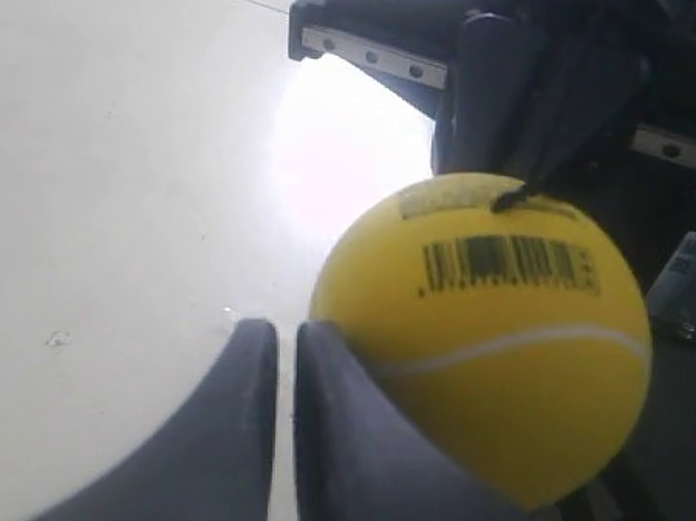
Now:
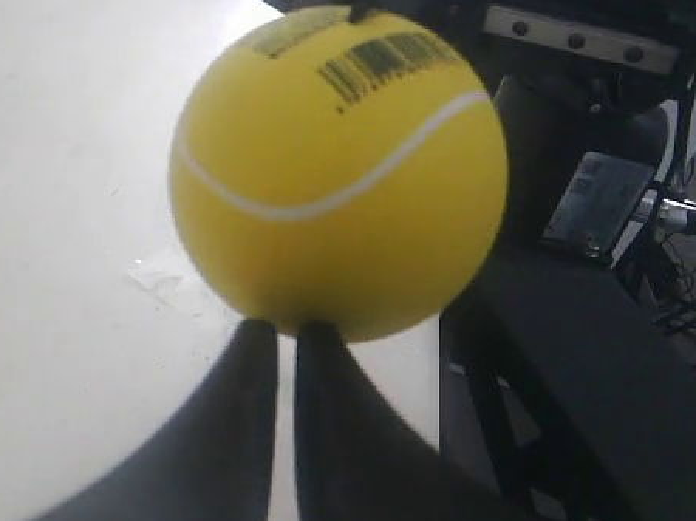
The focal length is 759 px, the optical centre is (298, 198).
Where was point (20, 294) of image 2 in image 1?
[115, 336]
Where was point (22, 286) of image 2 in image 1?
[116, 328]
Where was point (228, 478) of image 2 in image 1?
on the gripper
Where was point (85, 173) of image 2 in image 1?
[177, 216]
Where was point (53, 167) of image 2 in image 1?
[147, 208]
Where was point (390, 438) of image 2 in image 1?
on the gripper
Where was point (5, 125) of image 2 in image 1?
[103, 163]
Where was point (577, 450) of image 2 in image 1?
out of view
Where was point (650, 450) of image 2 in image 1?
out of view
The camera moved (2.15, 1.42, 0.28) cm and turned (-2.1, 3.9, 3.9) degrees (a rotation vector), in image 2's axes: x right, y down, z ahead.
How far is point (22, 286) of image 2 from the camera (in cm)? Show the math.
Same point in image 1: (116, 328)
Lens distortion: small
Without the rotation = (116, 328) rotated by (2.1, -3.9, -3.9) degrees = (70, 316)
Disparity in x = 70 − 22 = 48 px
Pixels from centre = 70 − 298 = -228 px
Depth = (focal length × move right − pixels from centre × move ahead) ÷ disparity = (759 × 2.15 − (-228) × 0.28) ÷ 48 = (1631.85 − (-63.84)) ÷ 48 = 1695.69 ÷ 48 = 35.3 cm
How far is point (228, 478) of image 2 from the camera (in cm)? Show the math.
Same point in image 1: it moves with the camera, so can't triangulate
Estimated depth ≈ 7.1 cm
